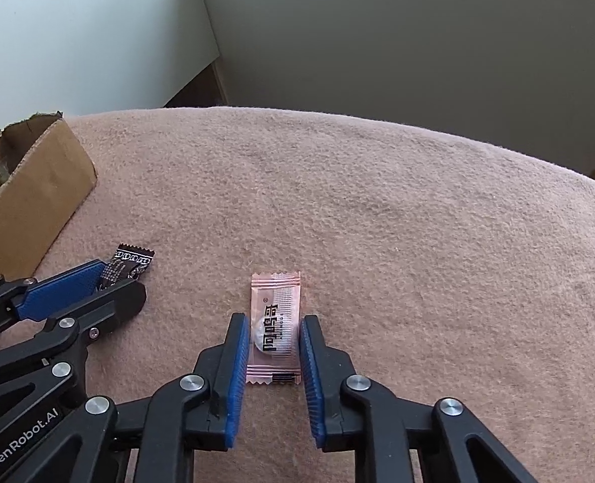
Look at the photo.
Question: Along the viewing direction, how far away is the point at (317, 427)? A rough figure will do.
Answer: 7 centimeters or so.

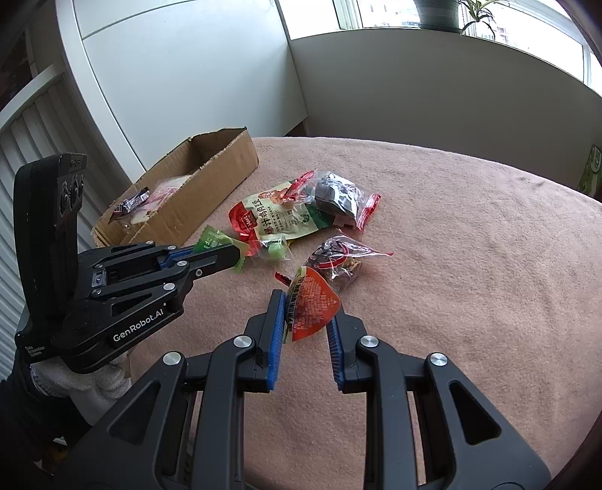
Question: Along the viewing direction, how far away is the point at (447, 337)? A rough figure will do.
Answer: 13 centimeters or so.

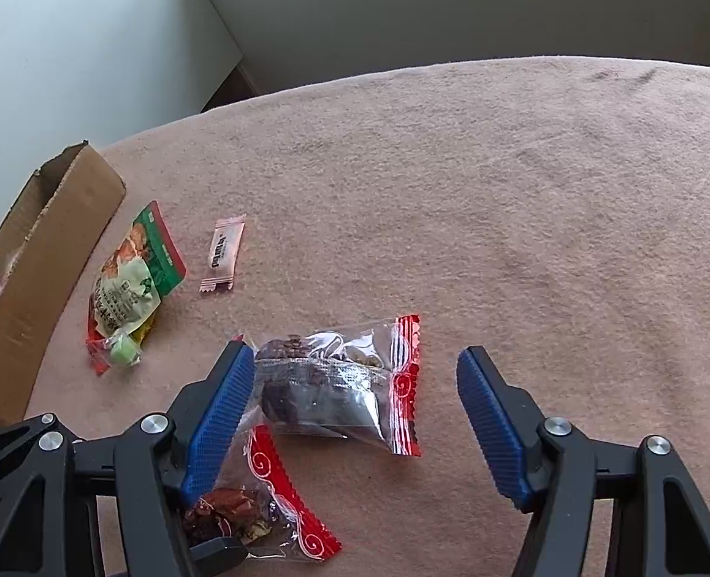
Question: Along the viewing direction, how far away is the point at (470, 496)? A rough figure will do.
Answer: 11 centimeters or so.

